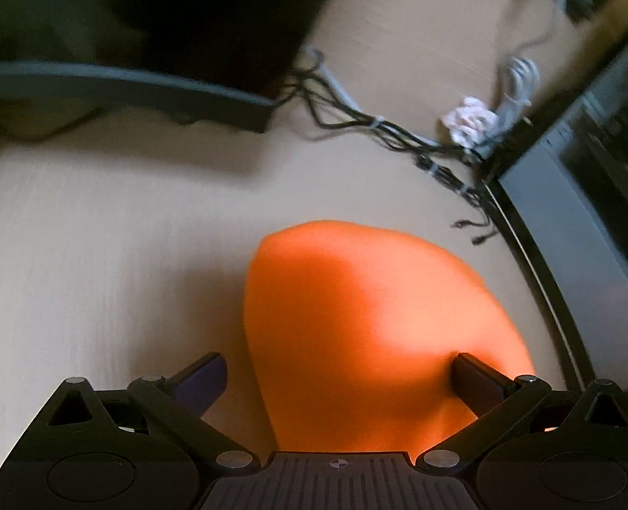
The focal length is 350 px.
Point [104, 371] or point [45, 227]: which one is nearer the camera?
point [104, 371]
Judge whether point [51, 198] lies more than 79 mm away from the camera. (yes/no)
yes
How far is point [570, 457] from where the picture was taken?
approximately 47 mm
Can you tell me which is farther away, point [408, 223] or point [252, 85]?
point [408, 223]
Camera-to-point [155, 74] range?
approximately 139 mm
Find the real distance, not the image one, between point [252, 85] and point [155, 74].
approximately 48 mm
